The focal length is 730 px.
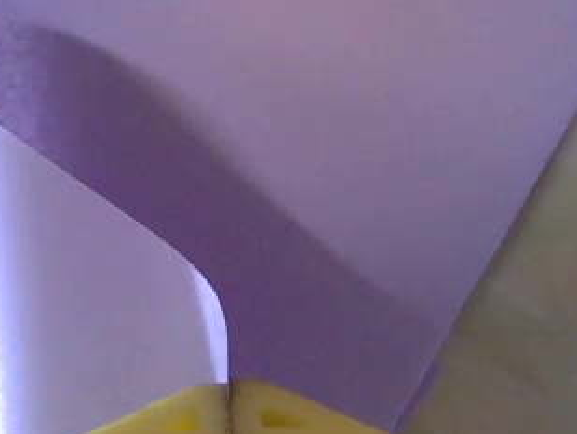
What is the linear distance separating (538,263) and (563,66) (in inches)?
1.12

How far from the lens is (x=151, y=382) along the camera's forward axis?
0.11 metres

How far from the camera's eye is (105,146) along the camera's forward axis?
118 millimetres

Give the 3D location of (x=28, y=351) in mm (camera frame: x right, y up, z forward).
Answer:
(-43, -22, 119)

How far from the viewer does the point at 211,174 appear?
0.11 metres

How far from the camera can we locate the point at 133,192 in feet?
0.38

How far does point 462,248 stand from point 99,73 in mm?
65

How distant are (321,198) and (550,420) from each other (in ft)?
0.14

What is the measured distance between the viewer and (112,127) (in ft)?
0.39

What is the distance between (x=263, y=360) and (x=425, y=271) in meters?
0.03

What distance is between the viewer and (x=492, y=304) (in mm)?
109

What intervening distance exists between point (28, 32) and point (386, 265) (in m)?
0.08

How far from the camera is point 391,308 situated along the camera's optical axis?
109mm

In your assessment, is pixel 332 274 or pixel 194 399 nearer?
pixel 194 399

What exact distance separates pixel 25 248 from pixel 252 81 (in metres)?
0.05

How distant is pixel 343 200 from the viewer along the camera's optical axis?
0.11 m

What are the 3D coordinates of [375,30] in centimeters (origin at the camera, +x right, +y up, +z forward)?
(1.3, 2.9, 11.2)

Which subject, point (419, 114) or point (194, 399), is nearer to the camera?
point (194, 399)

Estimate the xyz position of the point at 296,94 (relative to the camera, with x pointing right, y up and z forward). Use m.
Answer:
(0.001, 0.019, 0.113)

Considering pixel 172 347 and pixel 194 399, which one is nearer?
pixel 194 399

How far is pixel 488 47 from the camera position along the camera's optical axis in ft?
0.35
